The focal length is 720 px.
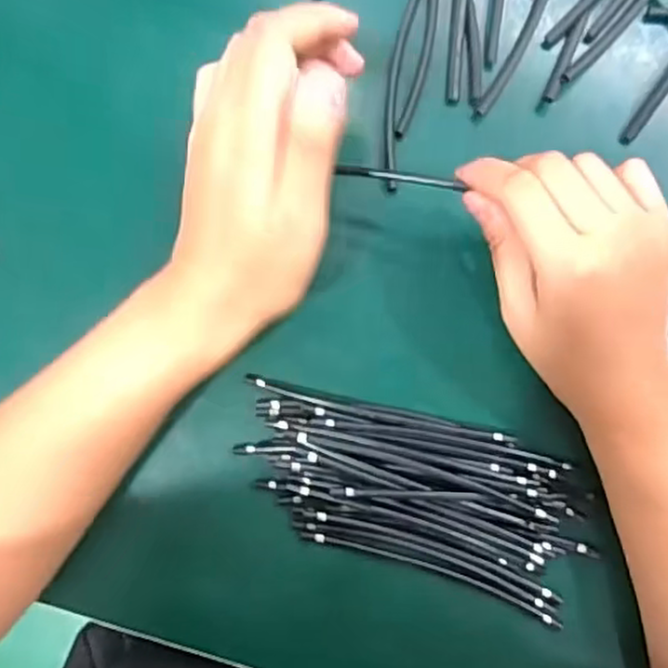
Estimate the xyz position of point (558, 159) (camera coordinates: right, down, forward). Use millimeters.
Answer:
(99, -76, 312)

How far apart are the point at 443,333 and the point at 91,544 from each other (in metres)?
0.21

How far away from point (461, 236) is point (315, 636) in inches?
8.70

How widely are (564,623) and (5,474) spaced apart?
10.95 inches

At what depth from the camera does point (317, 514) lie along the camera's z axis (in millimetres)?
359

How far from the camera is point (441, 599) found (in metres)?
0.37

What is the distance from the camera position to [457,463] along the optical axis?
353 millimetres

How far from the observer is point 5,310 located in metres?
0.39

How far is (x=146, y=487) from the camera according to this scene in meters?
0.36

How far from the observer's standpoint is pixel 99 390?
315mm

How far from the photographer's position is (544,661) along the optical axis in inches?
14.10

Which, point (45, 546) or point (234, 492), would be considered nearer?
point (45, 546)

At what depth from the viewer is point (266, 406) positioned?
368 mm

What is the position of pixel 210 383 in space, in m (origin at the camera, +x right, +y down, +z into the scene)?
(-0.062, 0.026, 0.370)

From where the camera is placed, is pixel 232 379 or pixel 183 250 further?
pixel 232 379

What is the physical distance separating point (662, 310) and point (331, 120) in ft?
0.58

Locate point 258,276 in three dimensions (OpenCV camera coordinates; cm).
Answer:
(-3.1, -2.4, 30.5)

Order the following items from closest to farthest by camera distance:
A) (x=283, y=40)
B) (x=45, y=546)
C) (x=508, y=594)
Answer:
(x=283, y=40), (x=45, y=546), (x=508, y=594)

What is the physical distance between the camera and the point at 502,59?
38.9cm

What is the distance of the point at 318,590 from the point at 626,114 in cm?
30.4

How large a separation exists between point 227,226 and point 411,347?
12.3 centimetres

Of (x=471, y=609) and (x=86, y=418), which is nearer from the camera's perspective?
(x=86, y=418)

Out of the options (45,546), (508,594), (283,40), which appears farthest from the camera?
(508,594)
